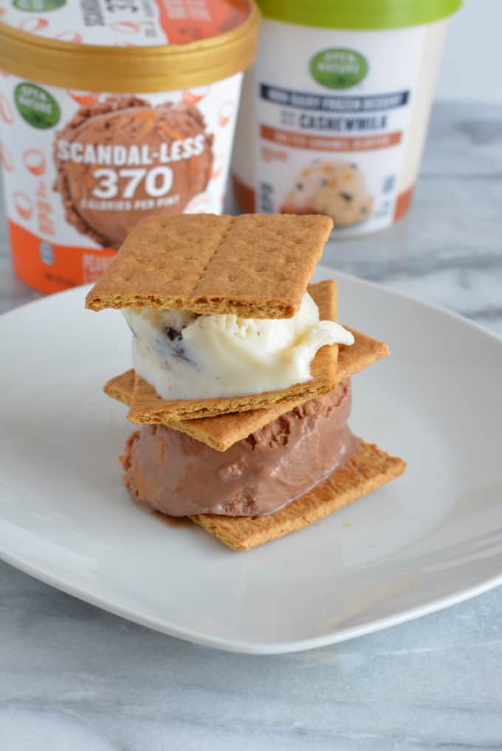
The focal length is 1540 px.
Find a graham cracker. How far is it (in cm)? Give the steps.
Pixel: (252, 419)
Opposite edges: (119, 401), (387, 354)
Size in the image = √((387 − 119)² + (401 − 354)²) = 272 px
Actual size ≈ 8.0 cm
Distance = focal length × actual size / size in the image = 1540 × 8.0 / 272 = 45.3 cm
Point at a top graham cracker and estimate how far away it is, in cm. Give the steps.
Pixel: (216, 263)
Opposite edges: (97, 281), (322, 252)
Size in the image = √((322 − 97)² + (281 − 252)²) = 227 px
Actual size ≈ 6.6 cm
Distance = focal length × actual size / size in the image = 1540 × 6.6 / 227 = 44.8 cm
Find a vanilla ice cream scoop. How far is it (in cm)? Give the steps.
Pixel: (226, 349)
Opposite edges: (133, 354), (352, 343)
Size in the image = √((352 − 133)² + (354 − 343)²) = 219 px
Actual size ≈ 6.4 cm
Distance = focal length × actual size / size in the image = 1540 × 6.4 / 219 = 45.0 cm
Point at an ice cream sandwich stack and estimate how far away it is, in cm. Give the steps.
Pixel: (239, 376)
Opposite edges: (192, 216), (284, 534)
Size in the image = √((284 − 192)² + (534 − 216)²) = 331 px
Actual size ≈ 9.9 cm
Distance = focal length × actual size / size in the image = 1540 × 9.9 / 331 = 46.1 cm
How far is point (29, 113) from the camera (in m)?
0.572
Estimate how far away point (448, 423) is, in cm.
51.1
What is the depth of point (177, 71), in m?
0.556
